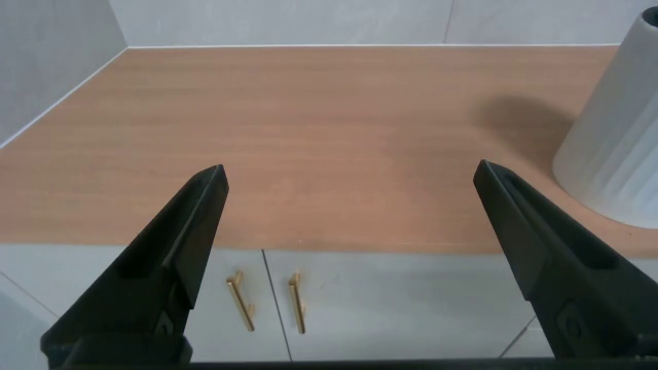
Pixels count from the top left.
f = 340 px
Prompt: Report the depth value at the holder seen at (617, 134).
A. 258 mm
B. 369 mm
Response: B. 369 mm

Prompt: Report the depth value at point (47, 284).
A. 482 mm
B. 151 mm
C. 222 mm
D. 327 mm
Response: A. 482 mm

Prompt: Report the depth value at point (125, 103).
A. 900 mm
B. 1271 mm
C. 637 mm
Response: C. 637 mm

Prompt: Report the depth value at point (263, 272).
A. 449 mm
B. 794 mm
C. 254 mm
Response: A. 449 mm

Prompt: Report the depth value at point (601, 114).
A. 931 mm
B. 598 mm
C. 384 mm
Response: C. 384 mm

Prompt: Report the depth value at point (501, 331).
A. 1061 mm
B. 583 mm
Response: B. 583 mm

